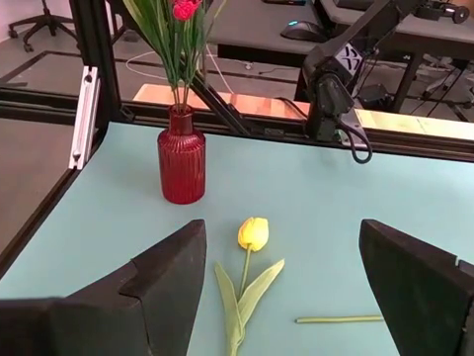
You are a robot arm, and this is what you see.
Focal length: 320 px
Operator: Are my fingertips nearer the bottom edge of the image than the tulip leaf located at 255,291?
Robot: no
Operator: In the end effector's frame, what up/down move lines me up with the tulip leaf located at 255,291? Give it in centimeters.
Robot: down: 16.6 centimeters
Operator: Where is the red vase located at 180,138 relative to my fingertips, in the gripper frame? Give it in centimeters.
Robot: left: 10.4 centimeters, down: 3.4 centimeters and forward: 27.2 centimeters
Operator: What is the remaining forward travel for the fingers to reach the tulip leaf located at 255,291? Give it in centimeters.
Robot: approx. 16.9 centimeters
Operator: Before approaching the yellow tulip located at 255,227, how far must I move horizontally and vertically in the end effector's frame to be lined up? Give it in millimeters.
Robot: left: 16 millimeters and down: 129 millimeters
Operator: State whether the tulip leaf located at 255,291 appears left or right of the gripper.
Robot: left
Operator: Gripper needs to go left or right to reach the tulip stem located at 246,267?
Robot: left
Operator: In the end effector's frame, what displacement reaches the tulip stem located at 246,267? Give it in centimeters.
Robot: left: 2.6 centimeters, down: 16.5 centimeters and forward: 20.7 centimeters
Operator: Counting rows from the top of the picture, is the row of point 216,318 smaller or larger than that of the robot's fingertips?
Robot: larger
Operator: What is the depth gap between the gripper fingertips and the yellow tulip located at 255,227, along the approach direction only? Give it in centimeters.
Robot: approx. 23.2 centimeters
